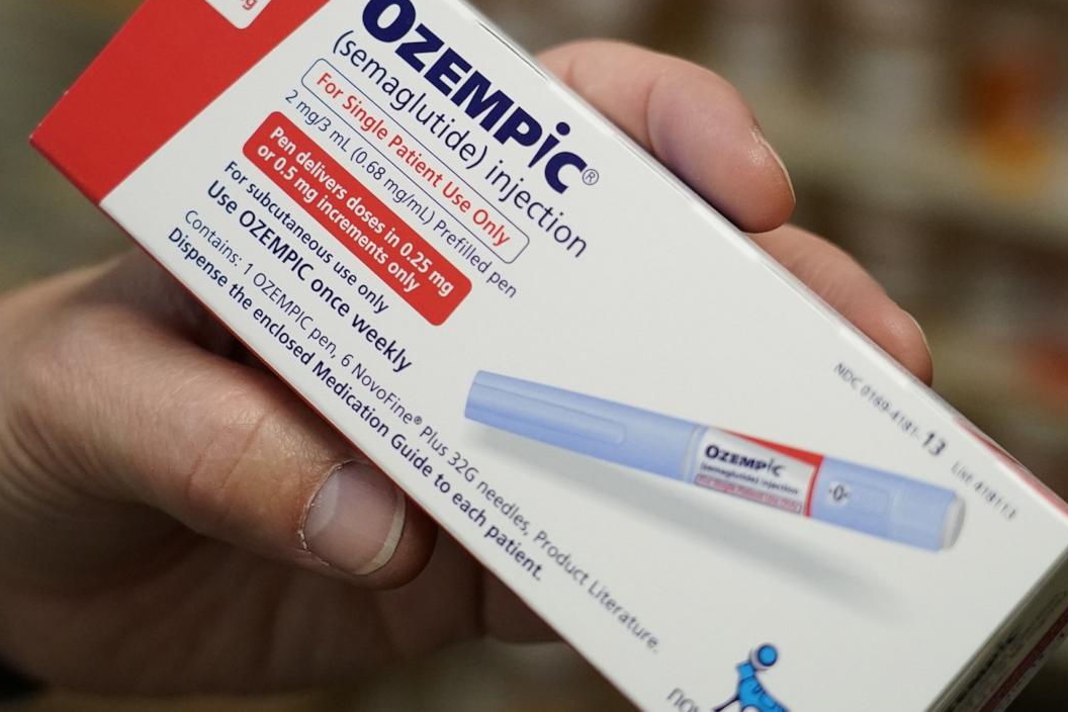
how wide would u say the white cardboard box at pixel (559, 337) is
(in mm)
Approximately 62 millimeters.
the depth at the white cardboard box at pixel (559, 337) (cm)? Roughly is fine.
It's roughly 34 centimeters from the lens.
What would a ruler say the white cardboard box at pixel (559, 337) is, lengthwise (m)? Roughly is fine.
I'd say 0.17 meters.
